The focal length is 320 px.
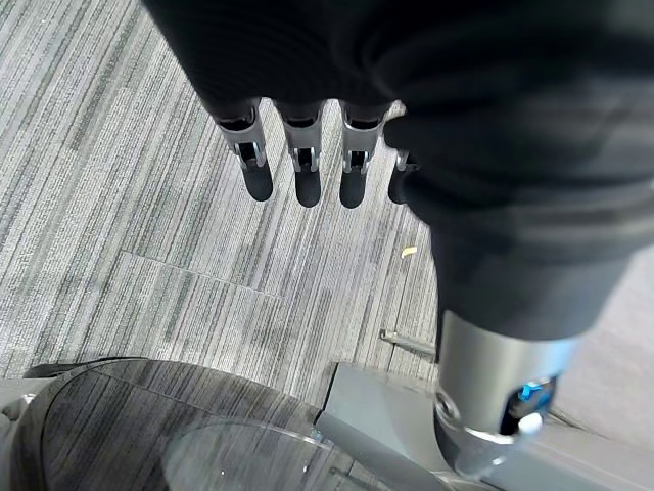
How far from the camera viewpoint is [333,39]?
56mm

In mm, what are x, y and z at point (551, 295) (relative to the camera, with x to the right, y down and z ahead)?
(41, 6, 61)

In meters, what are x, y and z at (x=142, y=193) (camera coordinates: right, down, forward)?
(-0.298, -0.110, 0.495)

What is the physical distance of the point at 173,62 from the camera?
51.6cm

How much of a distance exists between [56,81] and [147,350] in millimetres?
406

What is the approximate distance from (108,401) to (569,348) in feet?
0.82

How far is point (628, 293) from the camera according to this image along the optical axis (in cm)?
73.4

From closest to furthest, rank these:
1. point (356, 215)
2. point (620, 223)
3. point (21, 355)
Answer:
point (620, 223) < point (21, 355) < point (356, 215)

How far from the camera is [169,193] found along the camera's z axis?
514 millimetres

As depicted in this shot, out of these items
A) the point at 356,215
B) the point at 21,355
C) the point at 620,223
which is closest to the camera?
the point at 620,223

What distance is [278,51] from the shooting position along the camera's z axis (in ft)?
0.21

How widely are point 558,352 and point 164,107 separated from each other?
23.96 inches

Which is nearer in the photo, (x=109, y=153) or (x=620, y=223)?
(x=620, y=223)

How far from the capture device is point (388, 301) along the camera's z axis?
77.4 centimetres

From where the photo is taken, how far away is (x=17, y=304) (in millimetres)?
422

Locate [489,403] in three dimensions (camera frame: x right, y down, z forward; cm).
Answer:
(4.1, 3.7, 8.5)

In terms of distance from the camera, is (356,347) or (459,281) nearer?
(459,281)

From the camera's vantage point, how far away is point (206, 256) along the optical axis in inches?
21.38

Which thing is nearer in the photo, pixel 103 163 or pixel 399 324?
pixel 103 163

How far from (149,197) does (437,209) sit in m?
0.54

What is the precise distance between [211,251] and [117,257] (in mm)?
133

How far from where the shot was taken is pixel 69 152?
44.9cm

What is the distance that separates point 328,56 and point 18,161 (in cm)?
56.1
